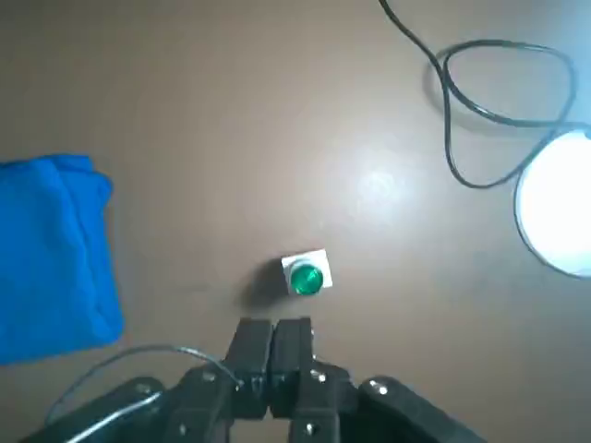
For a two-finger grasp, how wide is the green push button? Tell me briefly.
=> 1.0 in, roughly.
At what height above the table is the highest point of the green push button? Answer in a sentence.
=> Its top is 3.2 in up.
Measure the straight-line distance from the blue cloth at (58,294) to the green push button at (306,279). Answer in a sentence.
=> They're about 8.8 in apart.
